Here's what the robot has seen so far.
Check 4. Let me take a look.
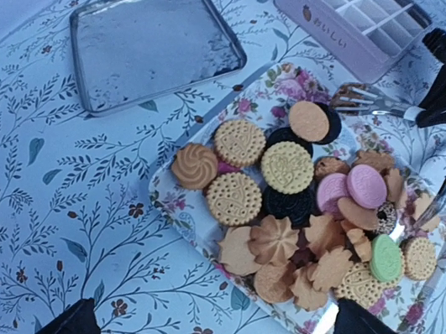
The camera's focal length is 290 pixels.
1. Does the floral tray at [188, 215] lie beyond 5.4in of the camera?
Yes
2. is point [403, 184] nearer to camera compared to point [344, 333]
No
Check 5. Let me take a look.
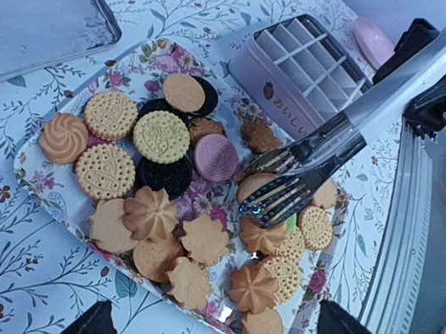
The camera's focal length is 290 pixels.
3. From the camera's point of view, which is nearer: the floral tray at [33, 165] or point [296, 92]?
The floral tray at [33, 165]
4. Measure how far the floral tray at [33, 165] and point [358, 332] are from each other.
9.1in
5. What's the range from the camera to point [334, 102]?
13.1in
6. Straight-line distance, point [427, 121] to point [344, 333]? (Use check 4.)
12.0in
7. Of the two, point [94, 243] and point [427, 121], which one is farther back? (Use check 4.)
Point [427, 121]
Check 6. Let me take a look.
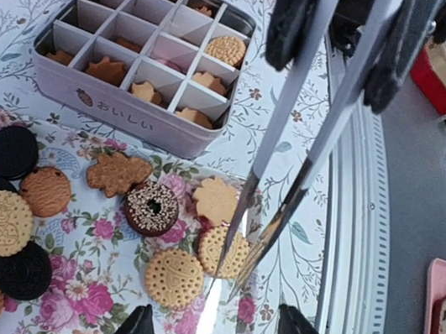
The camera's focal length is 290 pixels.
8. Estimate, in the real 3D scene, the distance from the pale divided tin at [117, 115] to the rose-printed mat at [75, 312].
6.5in
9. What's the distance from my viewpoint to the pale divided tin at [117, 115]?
9.0in
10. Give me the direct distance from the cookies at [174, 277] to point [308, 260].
6.0in
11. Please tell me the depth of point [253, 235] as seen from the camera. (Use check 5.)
9.3in
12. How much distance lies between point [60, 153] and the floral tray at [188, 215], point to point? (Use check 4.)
5.8in
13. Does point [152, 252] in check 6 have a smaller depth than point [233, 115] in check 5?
Yes
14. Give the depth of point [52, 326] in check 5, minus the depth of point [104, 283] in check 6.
-1.4in
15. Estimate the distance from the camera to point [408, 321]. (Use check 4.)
8.8in
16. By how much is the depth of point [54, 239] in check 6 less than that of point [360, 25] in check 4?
4.5in
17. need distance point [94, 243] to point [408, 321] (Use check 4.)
12.6in
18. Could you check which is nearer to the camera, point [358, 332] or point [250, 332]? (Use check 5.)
Point [358, 332]
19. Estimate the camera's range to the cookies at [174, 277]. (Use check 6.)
8.3in
